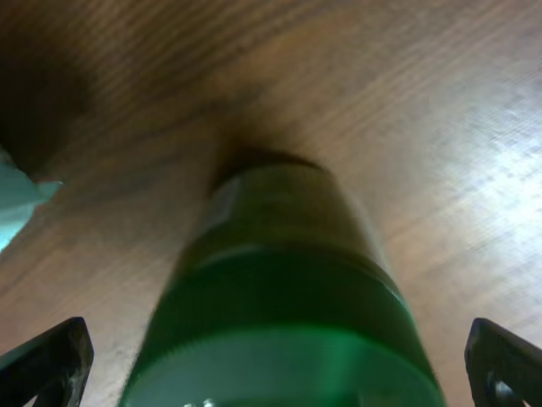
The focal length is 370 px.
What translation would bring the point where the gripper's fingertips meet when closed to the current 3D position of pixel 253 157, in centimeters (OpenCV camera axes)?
(-0.9, -5.1, 4.0)

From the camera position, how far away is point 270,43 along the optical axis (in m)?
0.118

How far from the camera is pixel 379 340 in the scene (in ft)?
0.201

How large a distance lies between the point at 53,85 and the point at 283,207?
92 millimetres

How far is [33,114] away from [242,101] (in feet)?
0.243

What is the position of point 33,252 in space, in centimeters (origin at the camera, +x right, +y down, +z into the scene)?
(-9.9, 2.1, 15.5)

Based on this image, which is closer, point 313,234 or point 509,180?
point 313,234

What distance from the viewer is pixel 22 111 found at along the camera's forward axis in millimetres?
130

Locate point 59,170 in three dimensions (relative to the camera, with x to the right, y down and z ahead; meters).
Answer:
(-0.080, -0.013, 0.139)

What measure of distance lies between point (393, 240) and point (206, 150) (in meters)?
0.082

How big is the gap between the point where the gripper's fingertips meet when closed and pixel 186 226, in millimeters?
68

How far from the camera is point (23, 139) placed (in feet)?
0.441

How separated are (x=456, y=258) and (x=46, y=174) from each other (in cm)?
16.6

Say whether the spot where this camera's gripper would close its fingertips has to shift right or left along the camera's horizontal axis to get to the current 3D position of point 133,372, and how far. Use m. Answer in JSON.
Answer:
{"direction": "left", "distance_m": 0.028}

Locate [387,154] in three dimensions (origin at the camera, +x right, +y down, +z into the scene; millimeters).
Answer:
(43, -18, 132)

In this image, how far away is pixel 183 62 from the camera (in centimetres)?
12.2

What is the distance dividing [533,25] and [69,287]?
201 millimetres

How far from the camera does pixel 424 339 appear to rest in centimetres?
16.8

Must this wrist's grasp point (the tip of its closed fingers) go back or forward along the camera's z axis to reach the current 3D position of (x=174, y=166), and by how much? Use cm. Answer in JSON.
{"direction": "forward", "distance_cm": 4.2}

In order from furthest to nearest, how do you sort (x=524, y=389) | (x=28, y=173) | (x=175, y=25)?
1. (x=28, y=173)
2. (x=175, y=25)
3. (x=524, y=389)

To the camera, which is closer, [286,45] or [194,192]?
[286,45]

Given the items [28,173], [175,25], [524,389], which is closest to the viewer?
[524,389]

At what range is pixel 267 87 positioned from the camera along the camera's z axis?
124 millimetres

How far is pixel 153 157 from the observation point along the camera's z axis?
13.6cm

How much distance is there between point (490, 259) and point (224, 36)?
0.135 m

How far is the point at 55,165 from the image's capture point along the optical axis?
0.138 meters
